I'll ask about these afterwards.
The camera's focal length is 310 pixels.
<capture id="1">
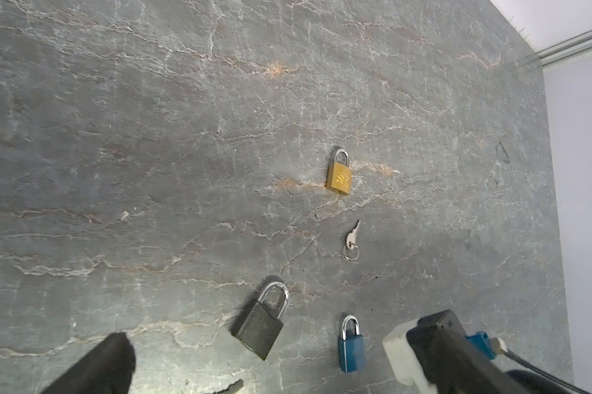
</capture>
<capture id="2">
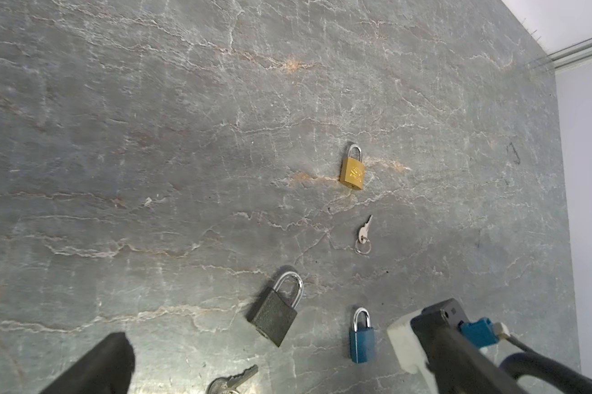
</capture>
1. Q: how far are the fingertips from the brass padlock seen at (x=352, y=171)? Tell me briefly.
roughly 226 mm
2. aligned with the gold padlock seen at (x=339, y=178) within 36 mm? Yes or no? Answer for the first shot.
no
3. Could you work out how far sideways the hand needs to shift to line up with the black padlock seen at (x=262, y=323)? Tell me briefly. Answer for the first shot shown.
8 mm to the left or so.
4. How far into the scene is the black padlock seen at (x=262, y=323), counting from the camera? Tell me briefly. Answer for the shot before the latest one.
Close to 227 mm.
